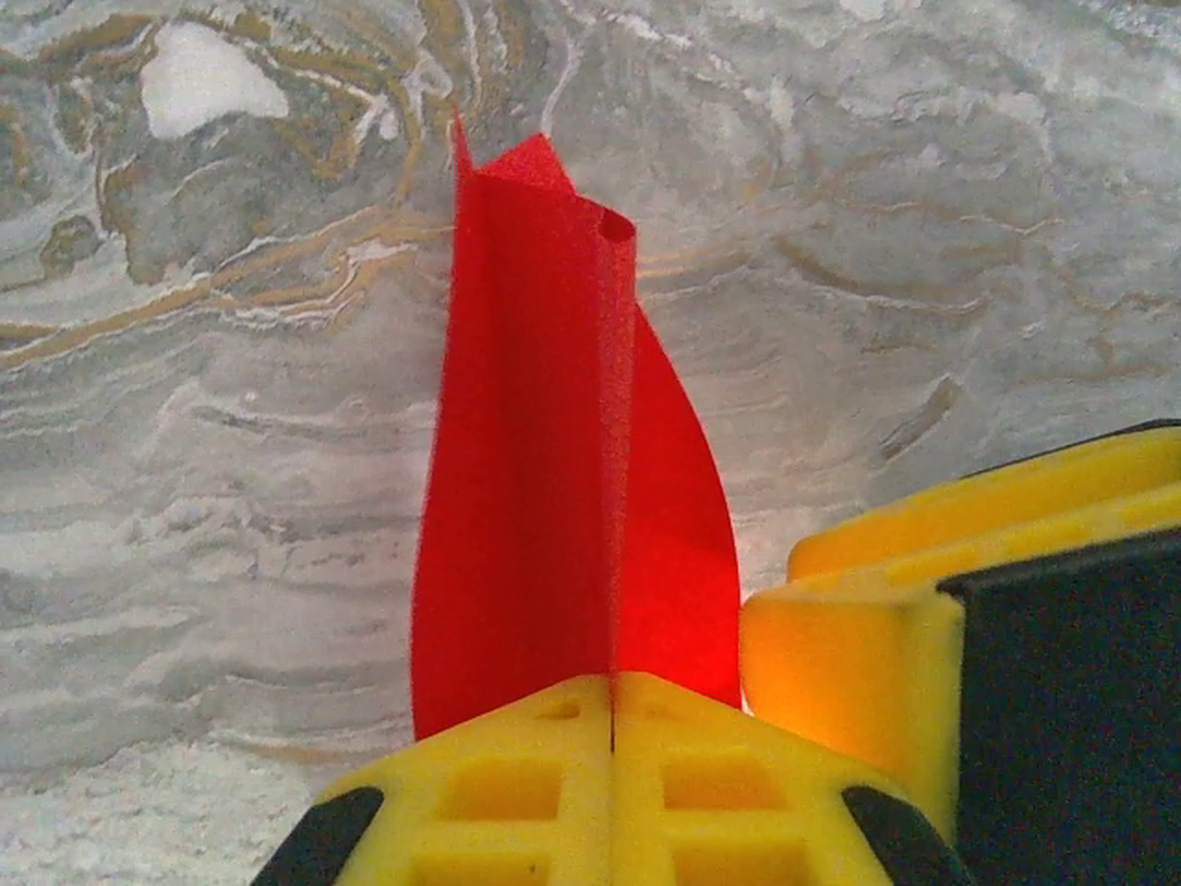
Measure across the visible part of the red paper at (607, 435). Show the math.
Actual span ~ 5.1 cm
Endpoints: (436, 435), (703, 435)
Apparent span = 703 - 436 = 267 px
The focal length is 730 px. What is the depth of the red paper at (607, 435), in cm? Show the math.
Depth = focal length * actual span / apparent span = 730 * 5.1 / 267 = 13.9 cm
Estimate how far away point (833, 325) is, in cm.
14.9
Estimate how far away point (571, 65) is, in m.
0.134
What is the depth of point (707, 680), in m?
0.142
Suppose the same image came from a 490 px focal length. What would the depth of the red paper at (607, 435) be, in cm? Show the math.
Depth = focal length * actual span / apparent span = 490 * 5.1 / 267 = 9.4 cm
